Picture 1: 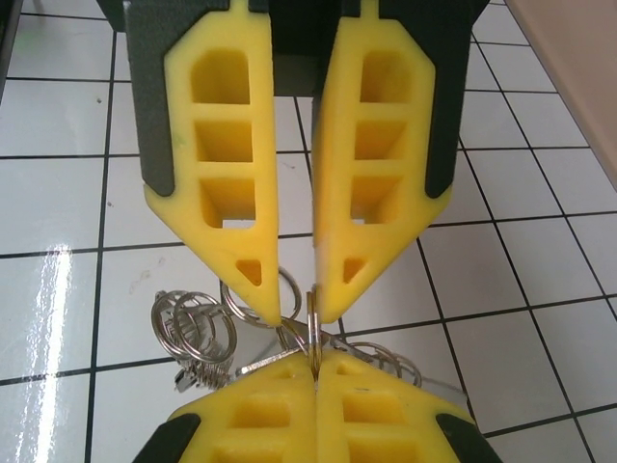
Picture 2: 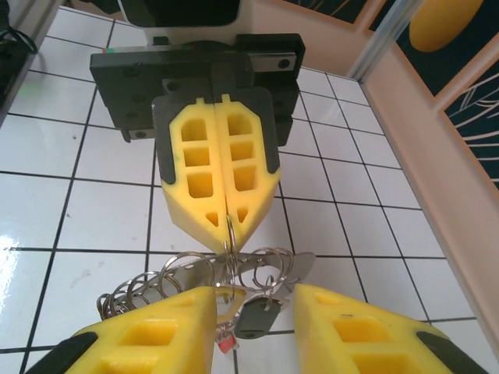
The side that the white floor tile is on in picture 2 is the left.
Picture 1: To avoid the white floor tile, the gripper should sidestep left.
